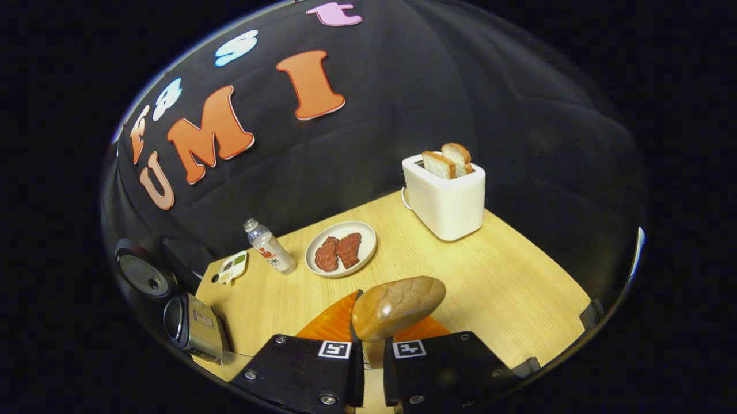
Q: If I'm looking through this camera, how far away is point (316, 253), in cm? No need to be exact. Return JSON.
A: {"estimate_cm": 48}
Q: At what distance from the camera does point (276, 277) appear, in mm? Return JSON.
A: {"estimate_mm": 459}
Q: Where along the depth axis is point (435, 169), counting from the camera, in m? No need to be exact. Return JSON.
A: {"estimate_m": 0.37}
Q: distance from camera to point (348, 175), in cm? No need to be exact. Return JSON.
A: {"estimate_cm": 63}
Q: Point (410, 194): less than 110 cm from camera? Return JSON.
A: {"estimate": true}
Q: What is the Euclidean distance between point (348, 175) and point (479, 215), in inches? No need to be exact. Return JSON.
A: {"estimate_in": 18}
